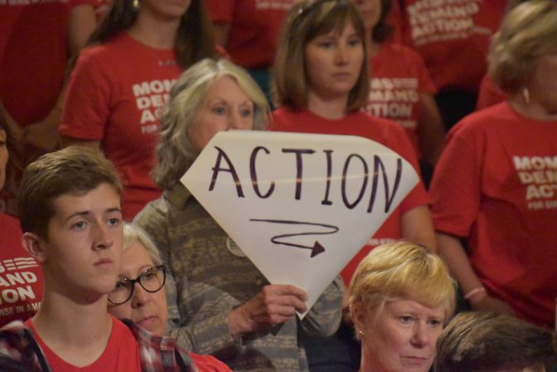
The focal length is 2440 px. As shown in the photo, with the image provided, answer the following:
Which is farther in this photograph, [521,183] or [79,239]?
[521,183]

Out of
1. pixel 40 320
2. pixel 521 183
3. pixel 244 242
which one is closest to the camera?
pixel 40 320

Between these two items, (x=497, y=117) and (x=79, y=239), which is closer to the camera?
(x=79, y=239)

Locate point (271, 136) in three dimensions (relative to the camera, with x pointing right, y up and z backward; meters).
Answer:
(-0.02, 0.14, -6.90)

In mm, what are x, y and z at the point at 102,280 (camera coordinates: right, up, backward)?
(-379, -202, -5242)

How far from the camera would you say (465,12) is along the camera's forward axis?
430 inches

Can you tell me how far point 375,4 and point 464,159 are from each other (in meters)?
1.41

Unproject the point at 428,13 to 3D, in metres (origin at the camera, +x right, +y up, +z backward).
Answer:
(0.67, 0.77, -10.88)

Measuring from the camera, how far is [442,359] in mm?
5332

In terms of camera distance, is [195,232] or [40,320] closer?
[40,320]

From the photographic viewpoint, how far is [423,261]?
6.51 meters

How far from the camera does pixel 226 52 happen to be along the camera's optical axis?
31.7 feet

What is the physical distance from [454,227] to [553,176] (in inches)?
16.0

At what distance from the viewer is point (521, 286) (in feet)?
28.8

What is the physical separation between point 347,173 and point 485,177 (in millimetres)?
2001

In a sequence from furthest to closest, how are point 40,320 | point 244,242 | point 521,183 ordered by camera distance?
point 521,183 > point 244,242 > point 40,320

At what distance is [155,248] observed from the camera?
21.8 ft

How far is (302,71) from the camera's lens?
8.74 metres

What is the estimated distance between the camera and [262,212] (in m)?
6.75

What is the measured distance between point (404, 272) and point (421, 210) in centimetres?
218

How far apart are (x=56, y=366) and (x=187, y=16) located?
4.23 metres

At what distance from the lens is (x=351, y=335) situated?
7.73 m

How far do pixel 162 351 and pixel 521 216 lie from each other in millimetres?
3625
